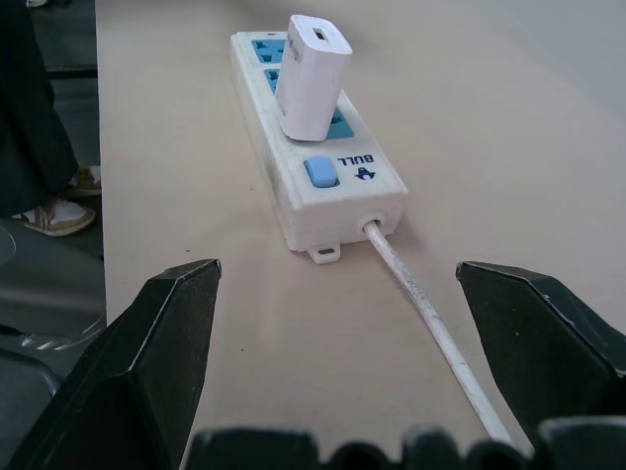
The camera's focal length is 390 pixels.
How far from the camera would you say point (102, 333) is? roughly 0.063 meters
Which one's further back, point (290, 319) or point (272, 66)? point (272, 66)
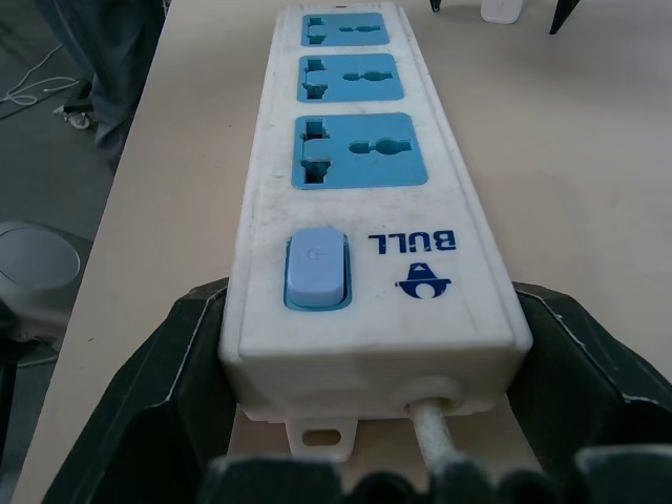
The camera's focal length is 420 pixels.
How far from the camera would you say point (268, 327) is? roughly 0.072 meters
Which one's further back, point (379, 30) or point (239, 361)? point (379, 30)
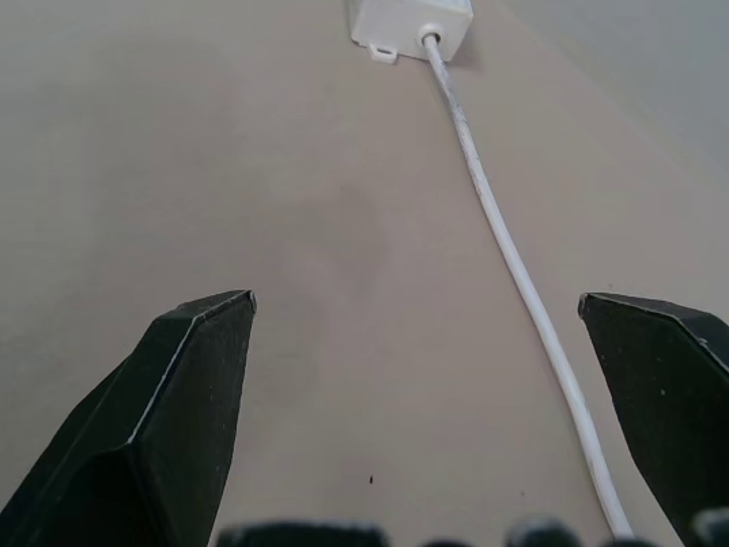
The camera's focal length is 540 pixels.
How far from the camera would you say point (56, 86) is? roughly 0.220 meters
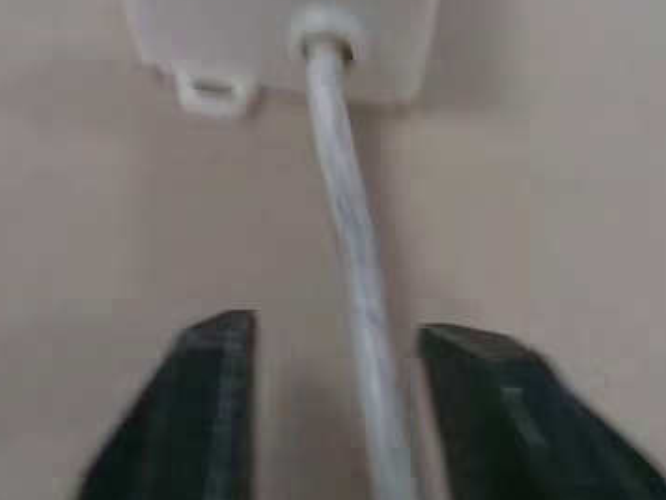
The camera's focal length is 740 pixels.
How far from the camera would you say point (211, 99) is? roughly 0.158 meters
